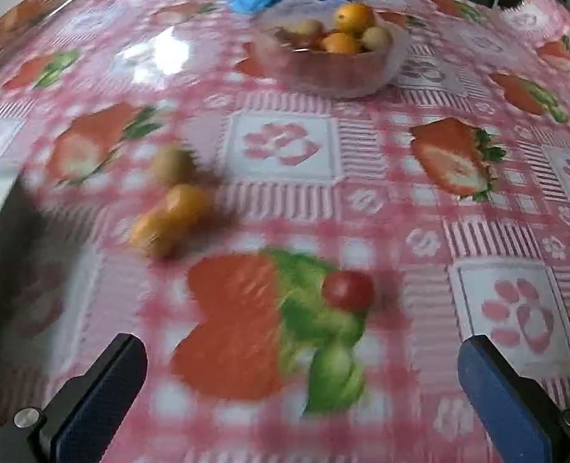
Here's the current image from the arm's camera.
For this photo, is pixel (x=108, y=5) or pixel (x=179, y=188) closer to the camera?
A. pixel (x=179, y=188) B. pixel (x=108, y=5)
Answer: A.
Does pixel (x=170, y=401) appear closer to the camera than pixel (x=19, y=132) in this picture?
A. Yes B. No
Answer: A.
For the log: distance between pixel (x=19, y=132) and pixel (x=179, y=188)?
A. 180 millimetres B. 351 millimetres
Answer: A.
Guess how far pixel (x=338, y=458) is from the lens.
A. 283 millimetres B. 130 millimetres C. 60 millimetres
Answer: B.
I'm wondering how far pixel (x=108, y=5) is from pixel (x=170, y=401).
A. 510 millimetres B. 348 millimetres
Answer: A.
